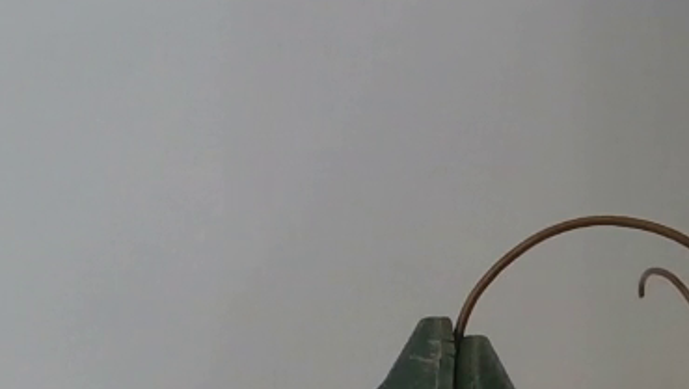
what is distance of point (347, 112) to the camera Depth: 464mm.
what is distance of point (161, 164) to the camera Depth: 453mm.
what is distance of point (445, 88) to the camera Depth: 470mm.
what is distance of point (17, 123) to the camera Depth: 433mm.
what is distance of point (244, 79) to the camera Depth: 448mm.
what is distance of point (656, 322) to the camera Depth: 546mm.
